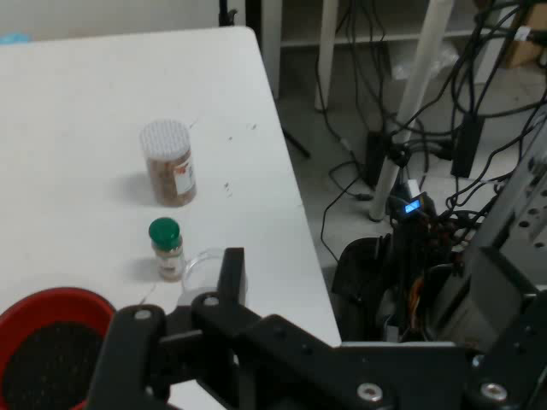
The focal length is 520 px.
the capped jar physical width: 6.1 cm
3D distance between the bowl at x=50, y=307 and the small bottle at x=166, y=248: 15.0 cm
